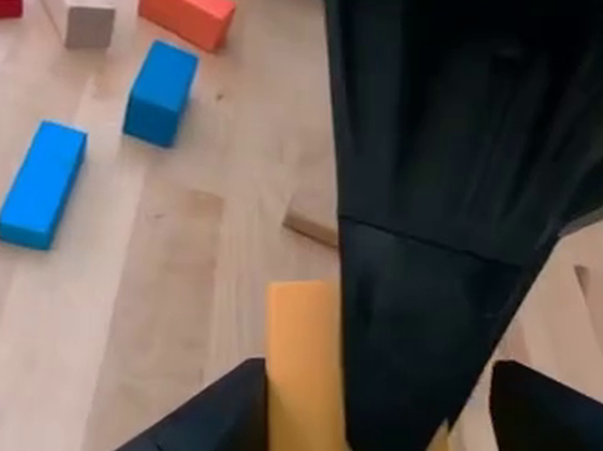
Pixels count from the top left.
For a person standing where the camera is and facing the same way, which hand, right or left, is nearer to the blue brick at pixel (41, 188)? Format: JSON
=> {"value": "left"}
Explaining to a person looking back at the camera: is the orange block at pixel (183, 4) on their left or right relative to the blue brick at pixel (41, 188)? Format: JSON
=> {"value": "left"}
